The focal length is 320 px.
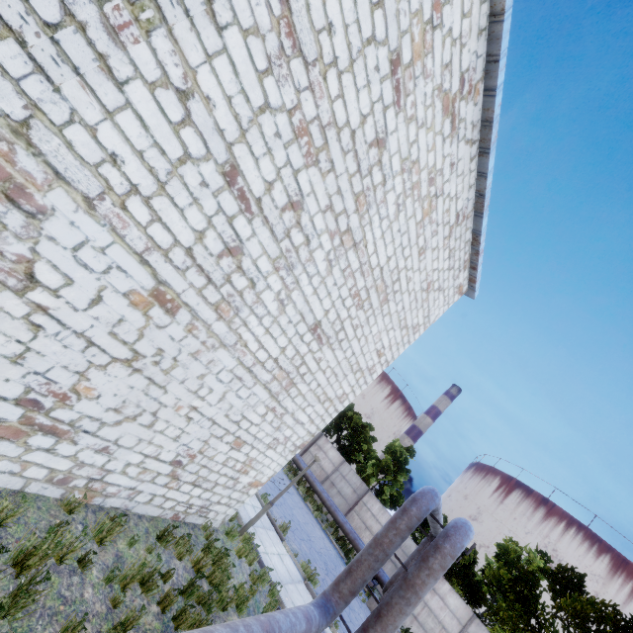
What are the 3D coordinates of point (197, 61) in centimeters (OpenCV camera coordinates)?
(-134, -286, 355)

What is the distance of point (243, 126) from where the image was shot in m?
4.18

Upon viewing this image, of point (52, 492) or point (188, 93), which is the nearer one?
point (188, 93)

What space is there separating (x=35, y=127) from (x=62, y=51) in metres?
0.73

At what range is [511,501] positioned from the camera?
72375 mm

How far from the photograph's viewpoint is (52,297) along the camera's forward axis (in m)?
3.84

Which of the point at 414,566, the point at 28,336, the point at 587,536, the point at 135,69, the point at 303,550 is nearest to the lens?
the point at 135,69

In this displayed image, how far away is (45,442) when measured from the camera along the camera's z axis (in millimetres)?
4688

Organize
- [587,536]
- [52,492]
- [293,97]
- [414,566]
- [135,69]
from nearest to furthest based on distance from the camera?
1. [135,69]
2. [293,97]
3. [52,492]
4. [414,566]
5. [587,536]

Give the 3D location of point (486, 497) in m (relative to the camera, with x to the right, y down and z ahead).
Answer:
(41.17, 44.05, 76.81)

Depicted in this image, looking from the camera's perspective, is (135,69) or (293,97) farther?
(293,97)

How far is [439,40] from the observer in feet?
17.6

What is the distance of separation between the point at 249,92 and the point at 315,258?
284cm

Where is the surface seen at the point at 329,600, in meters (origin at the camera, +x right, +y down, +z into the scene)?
(0.32, 6.90, 7.68)

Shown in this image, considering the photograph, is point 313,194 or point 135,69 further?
point 313,194

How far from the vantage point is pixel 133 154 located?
3.62 meters

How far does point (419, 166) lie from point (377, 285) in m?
2.73

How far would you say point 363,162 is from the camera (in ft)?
18.6

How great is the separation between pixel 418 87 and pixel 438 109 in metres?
0.78

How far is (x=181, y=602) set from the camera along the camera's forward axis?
5922mm

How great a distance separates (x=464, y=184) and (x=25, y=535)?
34.3ft

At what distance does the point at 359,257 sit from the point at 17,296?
5.55 meters

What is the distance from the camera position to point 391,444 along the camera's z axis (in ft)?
92.1
